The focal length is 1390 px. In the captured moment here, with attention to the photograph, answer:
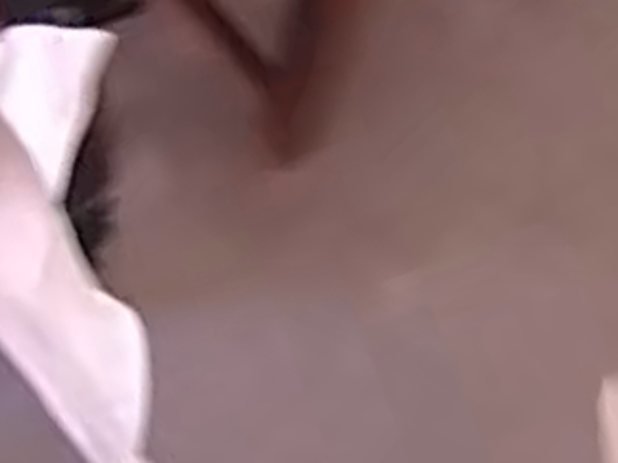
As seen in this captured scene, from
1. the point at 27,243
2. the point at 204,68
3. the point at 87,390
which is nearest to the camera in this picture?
the point at 27,243

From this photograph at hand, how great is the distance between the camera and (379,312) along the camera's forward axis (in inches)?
58.68

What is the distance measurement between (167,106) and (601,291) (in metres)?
0.506

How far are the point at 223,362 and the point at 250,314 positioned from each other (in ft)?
0.196

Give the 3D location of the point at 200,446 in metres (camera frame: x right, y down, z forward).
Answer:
(-0.115, 0.228, 1.469)

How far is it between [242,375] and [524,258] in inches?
12.49

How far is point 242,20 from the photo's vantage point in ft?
5.056

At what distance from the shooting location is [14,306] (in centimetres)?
51.4

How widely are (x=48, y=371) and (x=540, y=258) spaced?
975 mm

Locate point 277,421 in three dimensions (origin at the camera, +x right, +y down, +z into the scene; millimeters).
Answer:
(-33, 201, 1468)

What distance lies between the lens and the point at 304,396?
1474 mm

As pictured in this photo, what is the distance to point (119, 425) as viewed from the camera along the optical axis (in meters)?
0.589

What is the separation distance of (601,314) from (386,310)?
0.725ft

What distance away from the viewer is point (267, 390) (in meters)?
1.480

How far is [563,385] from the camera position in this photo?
1411 millimetres

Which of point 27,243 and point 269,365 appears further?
point 269,365

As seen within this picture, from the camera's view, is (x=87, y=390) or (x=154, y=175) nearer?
(x=87, y=390)

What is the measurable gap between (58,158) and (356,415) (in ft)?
2.960

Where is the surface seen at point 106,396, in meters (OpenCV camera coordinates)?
(-0.083, 0.068, 0.565)

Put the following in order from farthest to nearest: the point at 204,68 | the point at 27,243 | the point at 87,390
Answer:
the point at 204,68 → the point at 87,390 → the point at 27,243

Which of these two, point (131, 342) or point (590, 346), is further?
point (590, 346)

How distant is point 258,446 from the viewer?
1464 mm

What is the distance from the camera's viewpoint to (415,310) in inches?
58.35
